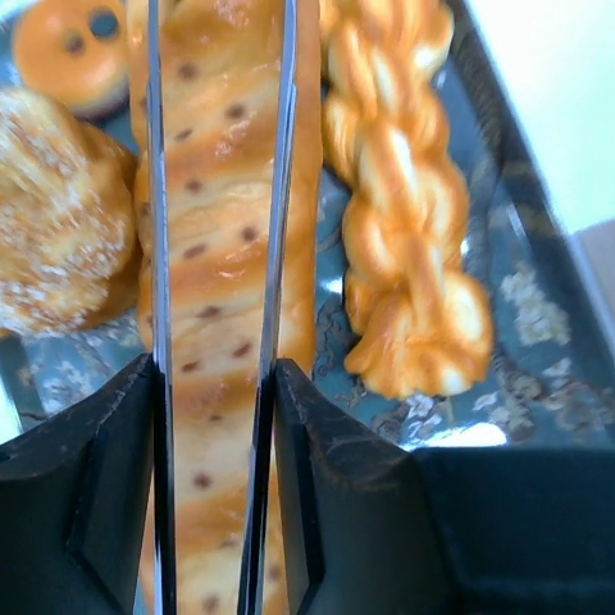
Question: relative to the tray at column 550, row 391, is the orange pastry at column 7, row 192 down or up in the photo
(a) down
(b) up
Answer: (b) up

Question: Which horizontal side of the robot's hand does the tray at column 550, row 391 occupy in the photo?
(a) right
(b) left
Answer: (a) right

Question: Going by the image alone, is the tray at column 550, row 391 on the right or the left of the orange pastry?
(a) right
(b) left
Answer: (a) right

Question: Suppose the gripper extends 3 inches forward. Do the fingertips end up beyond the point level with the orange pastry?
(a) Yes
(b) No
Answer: (b) No

